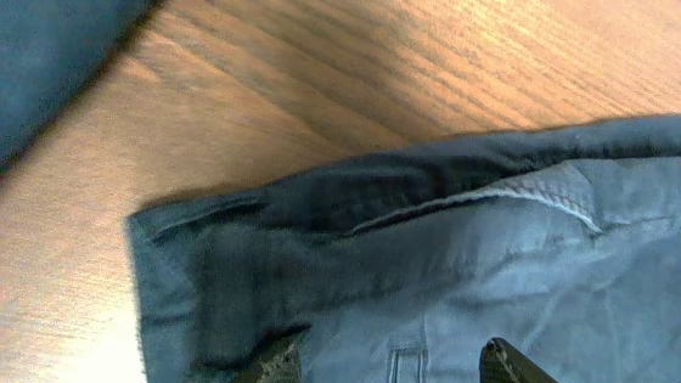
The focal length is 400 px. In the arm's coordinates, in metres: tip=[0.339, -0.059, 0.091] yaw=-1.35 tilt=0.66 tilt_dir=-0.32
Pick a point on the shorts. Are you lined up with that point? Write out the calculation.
Shorts: at (632, 268)
Going straight down, the gripper lands at: (312, 310)
Error right in the picture: about 0.214 m
Error up in the picture: about 0.020 m
Picture right, in the arm's axes = (cos(yaw), sin(yaw)) = (cos(-1.35), sin(-1.35)) = (0.219, -0.976)
Picture up, in the arm's axes = (-sin(yaw), cos(yaw)) = (0.976, 0.219)
Move = error right * picture right + error up * picture up = 0.214 * (0.219, -0.976) + 0.020 * (0.976, 0.219) = (0.066, -0.204) m
Target = tip + move = (0.339, -0.059) + (0.066, -0.204) = (0.405, -0.263) m
Distance to move = sqrt(0.066^2 + (-0.204)^2) = 0.214 m
Lined up (within 0.02 m)? 0.214 >= 0.02, so no
